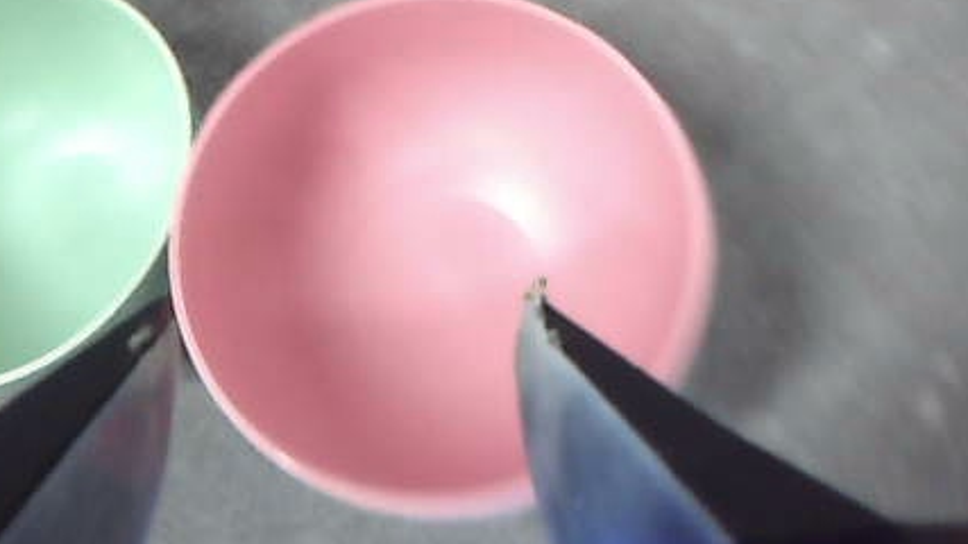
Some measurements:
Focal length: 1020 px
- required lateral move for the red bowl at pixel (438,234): right
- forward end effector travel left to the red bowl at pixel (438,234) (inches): 8.3
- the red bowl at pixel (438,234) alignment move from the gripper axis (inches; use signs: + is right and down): (1.3, 3.8)
